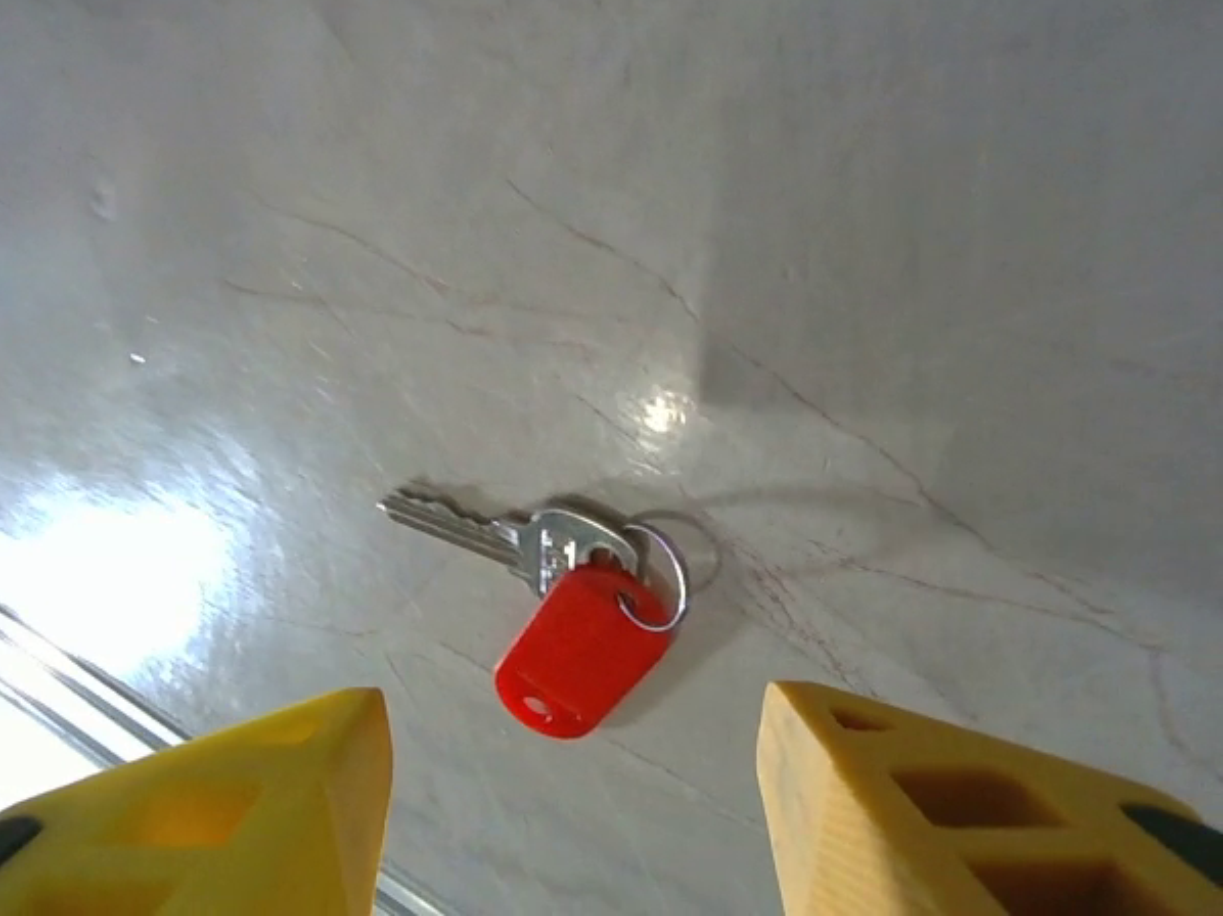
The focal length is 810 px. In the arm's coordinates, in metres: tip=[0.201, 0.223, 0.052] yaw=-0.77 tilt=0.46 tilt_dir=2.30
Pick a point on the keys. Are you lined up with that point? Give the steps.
Keys: at (573, 643)
Going straight down, the gripper lands at: (691, 546)
Offset right in the picture ≈ -0.019 m
Offset up in the picture ≈ -0.022 m
Picture right, in the arm's axes = (cos(yaw), sin(yaw)) = (cos(-0.77), sin(-0.77)) = (0.718, -0.696)
Picture up, in the arm's axes = (-sin(yaw), cos(yaw)) = (0.696, 0.718)
Move = offset right × picture right + offset up × picture up = -0.019 × (0.718, -0.696) + (-0.022) × (0.696, 0.718) = (-0.029, -0.003) m
New position = tip + move = (0.201, 0.223) + (-0.029, -0.003) = (0.172, 0.220) m
Distance to move = √((-0.029)² + (-0.003)²) = 0.029 m
Lined up (within 0.02 m)? 0.029 ≥ 0.02, so no
